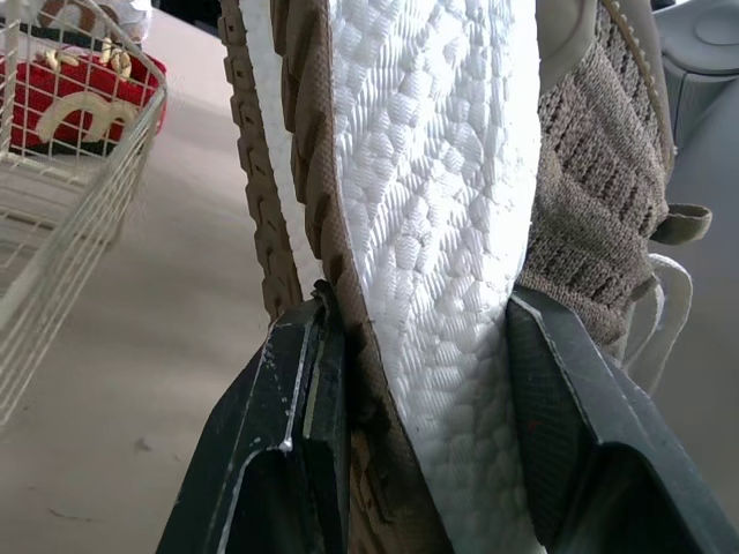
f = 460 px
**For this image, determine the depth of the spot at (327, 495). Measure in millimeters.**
60 mm

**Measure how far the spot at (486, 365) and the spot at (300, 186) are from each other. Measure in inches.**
1.8 in

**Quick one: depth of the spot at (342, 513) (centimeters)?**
6.2 cm

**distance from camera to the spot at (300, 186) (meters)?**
0.083 m

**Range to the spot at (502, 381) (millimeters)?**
77 mm

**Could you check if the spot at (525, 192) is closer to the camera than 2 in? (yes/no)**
no

